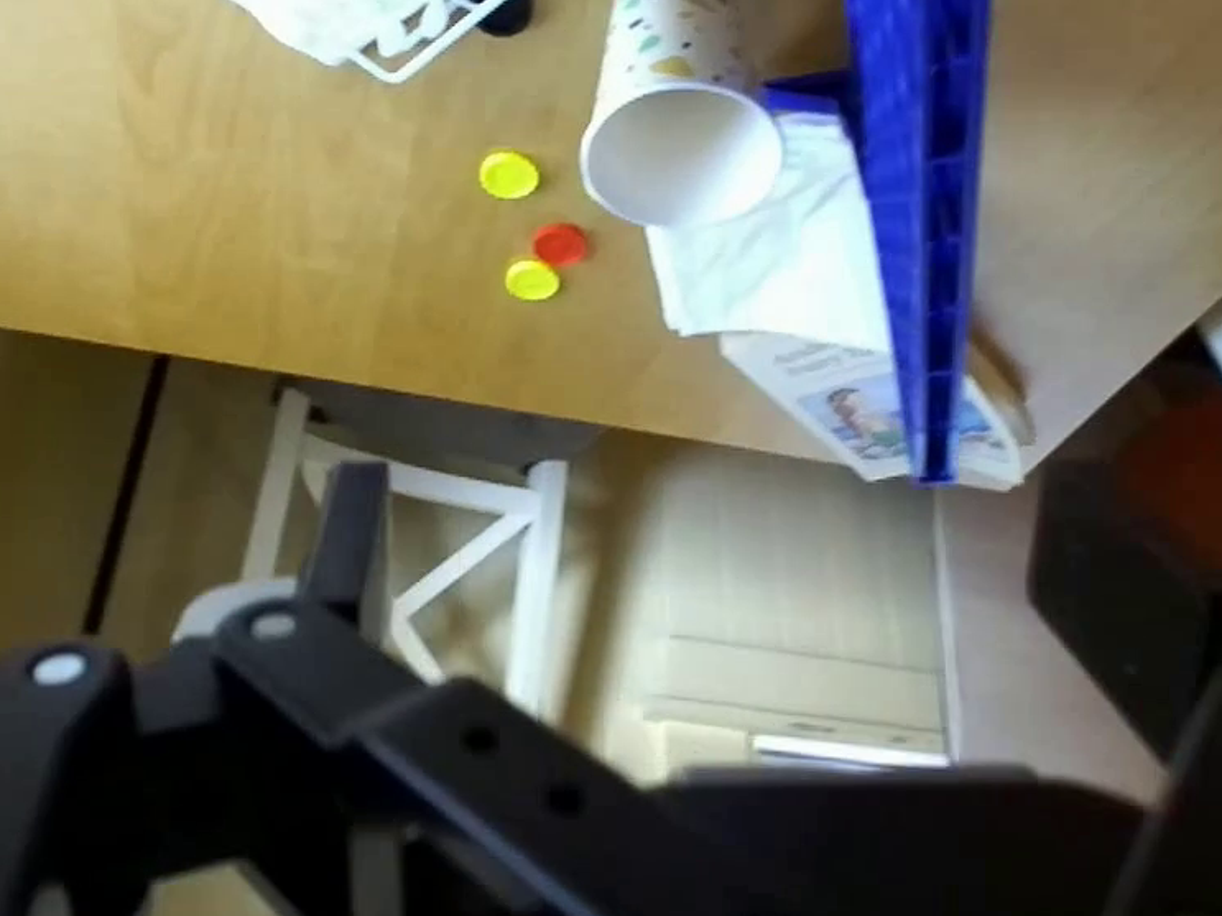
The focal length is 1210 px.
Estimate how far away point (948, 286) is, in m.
0.388
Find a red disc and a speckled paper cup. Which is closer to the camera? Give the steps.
Red disc: at (560, 245), depth ≈ 74.4 cm
Speckled paper cup: at (675, 25), depth ≈ 53.1 cm
Comparison: 53.1 < 74.4
Answer: speckled paper cup
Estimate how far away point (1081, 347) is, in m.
0.790
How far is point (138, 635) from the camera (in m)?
1.459
